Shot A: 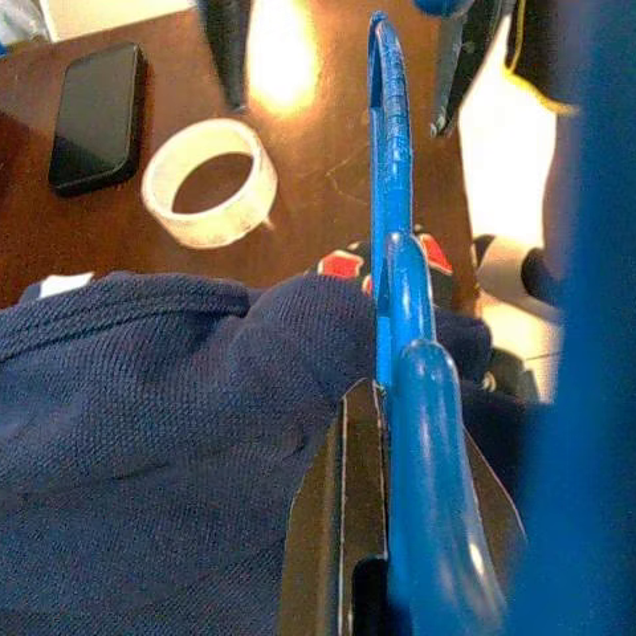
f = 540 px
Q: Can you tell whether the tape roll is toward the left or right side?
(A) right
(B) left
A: B
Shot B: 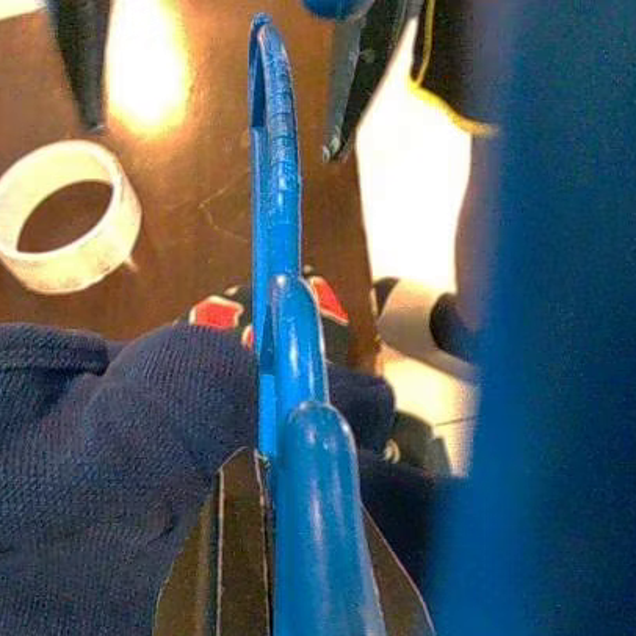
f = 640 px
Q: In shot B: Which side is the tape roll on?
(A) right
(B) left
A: B
